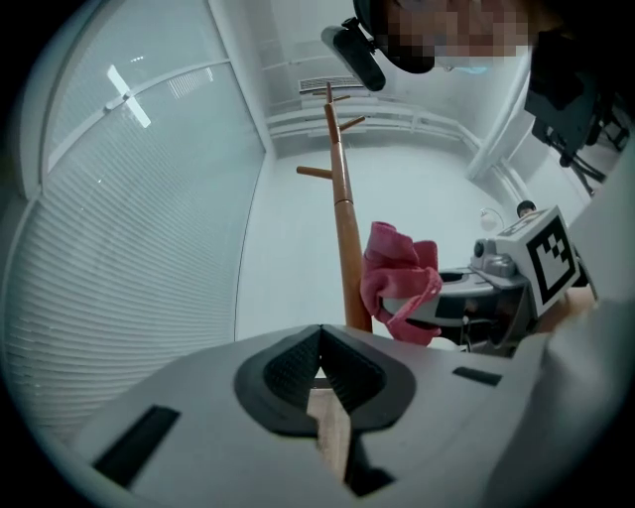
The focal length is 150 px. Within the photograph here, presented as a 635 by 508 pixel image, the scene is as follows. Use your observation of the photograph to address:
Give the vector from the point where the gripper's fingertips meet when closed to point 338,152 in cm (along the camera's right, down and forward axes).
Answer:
(3.4, -24.8, 14.8)

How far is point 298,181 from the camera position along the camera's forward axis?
140.9cm

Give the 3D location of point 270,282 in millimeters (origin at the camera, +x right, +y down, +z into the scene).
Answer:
(-345, 222, 1061)

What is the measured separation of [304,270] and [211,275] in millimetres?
600

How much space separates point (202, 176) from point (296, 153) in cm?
131.6

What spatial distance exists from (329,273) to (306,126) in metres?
1.580

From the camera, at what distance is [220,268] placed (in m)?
0.761

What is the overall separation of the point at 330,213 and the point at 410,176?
95.2 centimetres

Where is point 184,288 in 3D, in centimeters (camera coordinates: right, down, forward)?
(-57.2, 15.5, 50.8)

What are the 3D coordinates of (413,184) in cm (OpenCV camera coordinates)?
(94.0, -67.1, 124.9)

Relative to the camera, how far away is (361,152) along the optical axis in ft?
4.842

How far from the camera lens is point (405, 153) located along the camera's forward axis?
4.666ft

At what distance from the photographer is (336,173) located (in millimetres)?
235

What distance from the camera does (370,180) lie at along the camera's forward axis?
4.294 feet

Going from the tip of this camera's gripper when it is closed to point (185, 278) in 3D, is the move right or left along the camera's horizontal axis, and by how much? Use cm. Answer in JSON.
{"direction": "left", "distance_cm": 58.2}

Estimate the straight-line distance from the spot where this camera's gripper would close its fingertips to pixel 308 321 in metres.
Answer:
0.935

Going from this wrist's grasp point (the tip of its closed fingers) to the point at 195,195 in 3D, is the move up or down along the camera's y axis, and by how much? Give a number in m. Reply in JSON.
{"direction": "up", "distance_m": 0.326}

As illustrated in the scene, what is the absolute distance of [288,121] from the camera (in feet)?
4.404

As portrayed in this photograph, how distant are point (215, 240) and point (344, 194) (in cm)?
79.8

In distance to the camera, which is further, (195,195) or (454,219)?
(454,219)

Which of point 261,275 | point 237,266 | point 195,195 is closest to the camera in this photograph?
point 195,195

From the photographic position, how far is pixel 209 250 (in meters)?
0.688

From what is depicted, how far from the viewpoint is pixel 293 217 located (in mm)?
1249

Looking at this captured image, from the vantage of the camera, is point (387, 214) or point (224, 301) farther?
point (387, 214)

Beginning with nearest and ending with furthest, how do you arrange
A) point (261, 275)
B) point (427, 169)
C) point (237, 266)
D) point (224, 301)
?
point (224, 301), point (237, 266), point (261, 275), point (427, 169)

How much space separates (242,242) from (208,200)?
373mm
